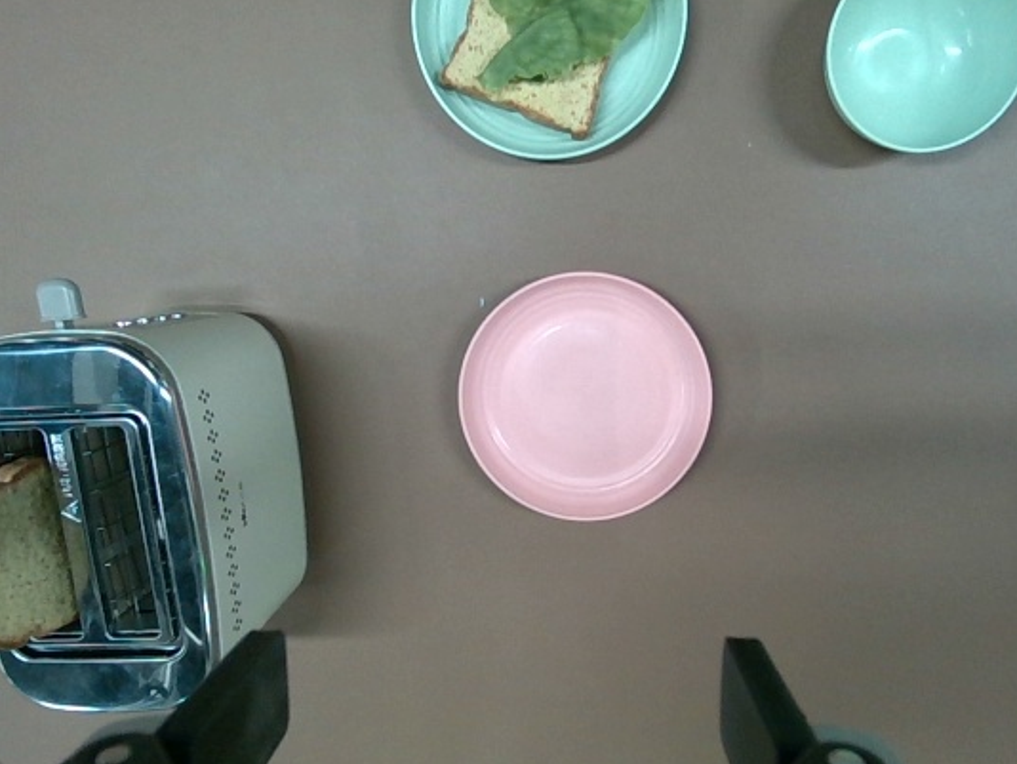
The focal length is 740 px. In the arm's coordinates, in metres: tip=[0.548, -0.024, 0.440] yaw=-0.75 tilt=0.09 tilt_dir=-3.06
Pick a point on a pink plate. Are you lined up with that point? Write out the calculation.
Pink plate: pixel (587, 380)
Going straight down, the gripper lands at: (572, 392)
Offset right in the picture ≈ 0.013 m
Offset up in the picture ≈ 0.009 m
Picture right, in the arm's axes = (cos(yaw), sin(yaw)) = (cos(-0.75), sin(-0.75)) = (0.732, -0.682)
Picture up, in the arm's axes = (-sin(yaw), cos(yaw)) = (0.682, 0.732)
Move = offset right * picture right + offset up * picture up = 0.013 * (0.732, -0.682) + 0.009 * (0.682, 0.732) = (0.016, -0.002) m
Goal = tip + move = (0.548, -0.024) + (0.016, -0.002) = (0.564, -0.026) m
Length of the move = sqrt(0.016^2 + (-0.002)^2) = 0.016 m
Lined up (within 0.02 m)? 0.016 < 0.02, so yes
